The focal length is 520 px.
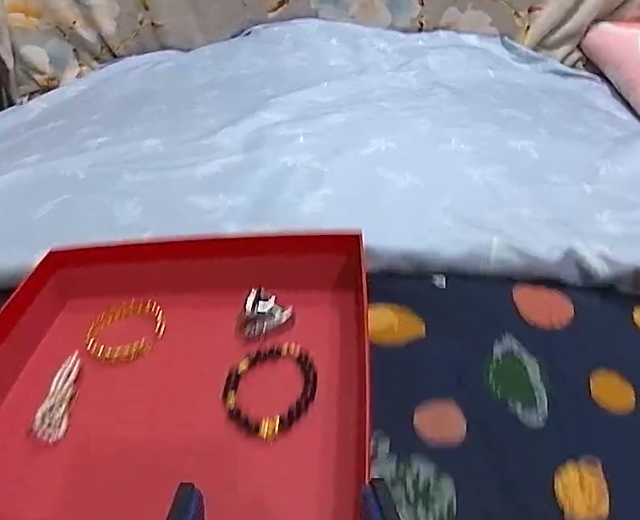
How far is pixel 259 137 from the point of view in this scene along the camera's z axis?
594 mm

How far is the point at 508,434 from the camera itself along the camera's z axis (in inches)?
10.44

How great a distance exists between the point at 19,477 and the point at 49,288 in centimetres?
16.5

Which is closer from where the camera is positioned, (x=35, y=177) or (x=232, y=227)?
(x=232, y=227)

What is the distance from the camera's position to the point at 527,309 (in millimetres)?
352

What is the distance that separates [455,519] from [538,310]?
0.593 ft

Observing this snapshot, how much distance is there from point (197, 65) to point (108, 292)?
717 mm

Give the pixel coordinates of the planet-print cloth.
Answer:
[533, 445]

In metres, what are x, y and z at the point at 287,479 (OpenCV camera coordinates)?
(-0.016, 0.109, 0.245)

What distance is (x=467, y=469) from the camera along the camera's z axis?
9.69 inches

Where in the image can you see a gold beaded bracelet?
[124, 331]

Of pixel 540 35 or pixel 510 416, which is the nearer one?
pixel 510 416

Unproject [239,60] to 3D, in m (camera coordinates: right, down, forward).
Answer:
(-0.148, -0.399, 0.975)

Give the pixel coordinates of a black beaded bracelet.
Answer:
[270, 390]

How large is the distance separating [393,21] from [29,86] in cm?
83.0

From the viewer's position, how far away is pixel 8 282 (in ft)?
1.29

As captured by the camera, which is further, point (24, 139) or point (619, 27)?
point (619, 27)

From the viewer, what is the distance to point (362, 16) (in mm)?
1037

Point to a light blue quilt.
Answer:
[321,140]

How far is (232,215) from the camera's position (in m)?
0.43

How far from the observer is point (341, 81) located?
32.22 inches
